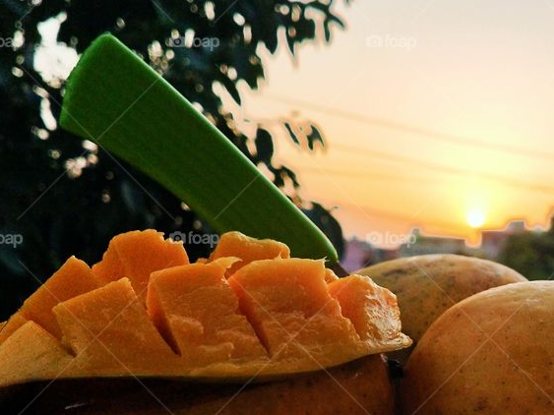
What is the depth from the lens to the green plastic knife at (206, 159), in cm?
20.0
